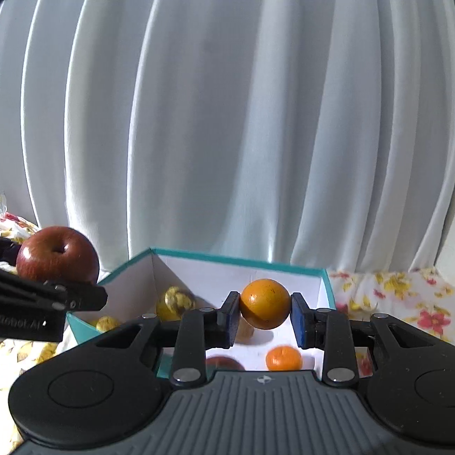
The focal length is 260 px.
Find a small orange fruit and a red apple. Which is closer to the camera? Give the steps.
Small orange fruit: pixel (265, 303), depth ≈ 11.9 cm
Red apple: pixel (225, 362), depth ≈ 25.5 cm
Depths: 11.9 < 25.5
Answer: small orange fruit
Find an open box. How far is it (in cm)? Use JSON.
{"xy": [232, 261], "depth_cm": 38.2}
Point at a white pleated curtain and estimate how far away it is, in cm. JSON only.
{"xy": [243, 140], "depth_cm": 44.8}
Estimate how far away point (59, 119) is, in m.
0.381
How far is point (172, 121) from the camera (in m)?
0.408
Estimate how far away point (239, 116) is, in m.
0.430
